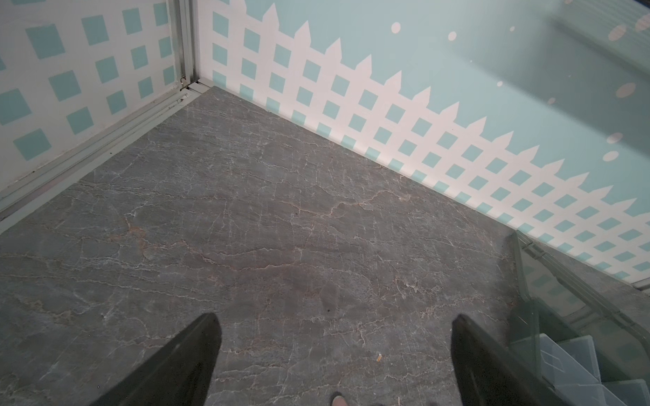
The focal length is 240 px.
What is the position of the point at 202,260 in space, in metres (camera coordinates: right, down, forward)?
(-0.135, 0.059, 0.266)

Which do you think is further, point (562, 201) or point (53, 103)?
point (562, 201)

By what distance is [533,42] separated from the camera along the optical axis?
0.348 meters

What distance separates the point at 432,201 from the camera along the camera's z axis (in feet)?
1.569

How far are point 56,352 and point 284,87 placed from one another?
1.483 feet

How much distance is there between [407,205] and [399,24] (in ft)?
0.946

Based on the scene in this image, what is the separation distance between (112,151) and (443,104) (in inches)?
20.57

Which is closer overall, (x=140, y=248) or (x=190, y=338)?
(x=190, y=338)

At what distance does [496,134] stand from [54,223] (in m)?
0.649

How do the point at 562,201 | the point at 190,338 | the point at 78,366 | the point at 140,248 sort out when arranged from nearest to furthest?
the point at 190,338, the point at 78,366, the point at 140,248, the point at 562,201

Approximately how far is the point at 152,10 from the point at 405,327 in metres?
0.583

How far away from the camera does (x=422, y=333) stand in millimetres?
300

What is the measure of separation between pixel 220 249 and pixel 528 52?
1.733 feet

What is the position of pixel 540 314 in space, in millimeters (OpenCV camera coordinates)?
(313, 151, 336)

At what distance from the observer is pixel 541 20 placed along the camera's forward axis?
0.331 meters

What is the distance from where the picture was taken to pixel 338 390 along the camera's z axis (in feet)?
0.773

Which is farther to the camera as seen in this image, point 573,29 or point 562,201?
point 562,201

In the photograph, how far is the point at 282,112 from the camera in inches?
20.03

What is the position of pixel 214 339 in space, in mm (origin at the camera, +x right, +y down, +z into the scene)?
(-44, 51, 97)

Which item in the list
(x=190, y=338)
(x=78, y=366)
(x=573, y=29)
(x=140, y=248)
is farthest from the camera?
(x=573, y=29)

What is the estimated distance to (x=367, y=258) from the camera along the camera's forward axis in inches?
13.47

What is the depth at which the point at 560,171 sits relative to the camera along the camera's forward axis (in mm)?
458

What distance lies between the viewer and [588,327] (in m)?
0.411
